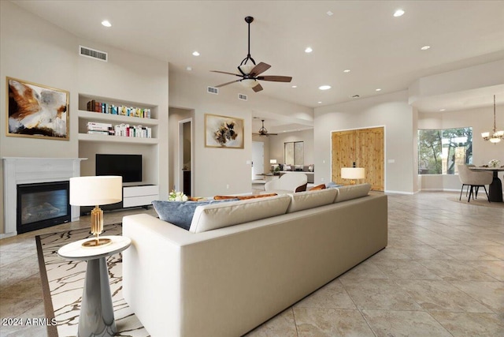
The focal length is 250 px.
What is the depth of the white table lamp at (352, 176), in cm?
375.5
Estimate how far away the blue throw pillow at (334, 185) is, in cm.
334.1
